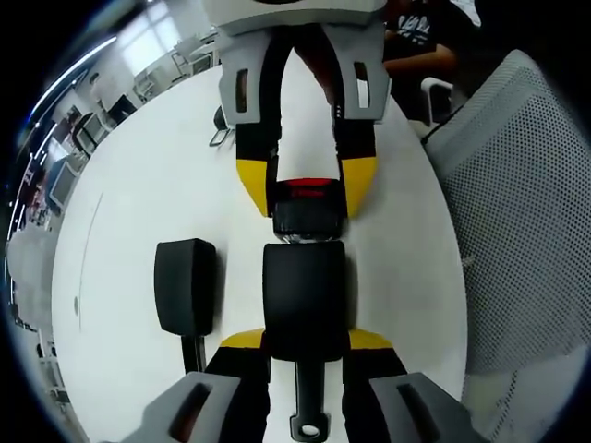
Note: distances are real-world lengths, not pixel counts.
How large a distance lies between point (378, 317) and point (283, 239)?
8.9 centimetres

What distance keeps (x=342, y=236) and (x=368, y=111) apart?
0.089m

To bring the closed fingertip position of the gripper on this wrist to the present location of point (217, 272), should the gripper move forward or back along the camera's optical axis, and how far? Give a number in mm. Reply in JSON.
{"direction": "forward", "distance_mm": 28}

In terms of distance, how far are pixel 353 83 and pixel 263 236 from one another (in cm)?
12.3

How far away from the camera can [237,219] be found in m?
0.159

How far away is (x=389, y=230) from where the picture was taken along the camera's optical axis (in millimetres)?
141

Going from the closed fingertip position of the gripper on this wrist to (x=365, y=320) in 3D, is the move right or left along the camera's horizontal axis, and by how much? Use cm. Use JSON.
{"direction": "right", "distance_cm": 3.9}

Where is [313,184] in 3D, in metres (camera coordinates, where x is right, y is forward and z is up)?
(0.007, 0.132, 0.034)

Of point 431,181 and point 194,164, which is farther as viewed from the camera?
point 194,164

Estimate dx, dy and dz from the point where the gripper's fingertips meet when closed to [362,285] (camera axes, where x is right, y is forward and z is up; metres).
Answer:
(0.038, 0.013, 0.022)

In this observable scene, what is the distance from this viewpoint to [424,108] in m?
0.489

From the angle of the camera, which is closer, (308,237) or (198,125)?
(308,237)

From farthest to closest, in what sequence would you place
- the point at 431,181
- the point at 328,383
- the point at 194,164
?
the point at 194,164, the point at 431,181, the point at 328,383

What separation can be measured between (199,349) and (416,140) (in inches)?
11.36

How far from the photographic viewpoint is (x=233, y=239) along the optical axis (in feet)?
0.500

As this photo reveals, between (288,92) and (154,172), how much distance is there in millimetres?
218

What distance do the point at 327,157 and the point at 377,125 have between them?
7.8 centimetres

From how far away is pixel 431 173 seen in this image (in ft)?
0.507

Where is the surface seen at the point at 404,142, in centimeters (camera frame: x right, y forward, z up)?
(10.8, 17.1, 9.6)

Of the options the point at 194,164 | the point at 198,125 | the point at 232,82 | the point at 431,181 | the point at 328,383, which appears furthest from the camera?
the point at 198,125

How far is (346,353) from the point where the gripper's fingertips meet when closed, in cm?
3.9

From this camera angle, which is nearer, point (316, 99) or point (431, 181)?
point (431, 181)

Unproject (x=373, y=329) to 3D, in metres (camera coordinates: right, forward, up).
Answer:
(0.049, 0.117, -0.066)

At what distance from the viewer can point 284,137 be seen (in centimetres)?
18.8

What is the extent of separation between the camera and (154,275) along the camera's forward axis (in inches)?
4.69

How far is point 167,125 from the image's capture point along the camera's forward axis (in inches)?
9.86

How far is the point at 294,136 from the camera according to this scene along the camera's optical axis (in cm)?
18.7
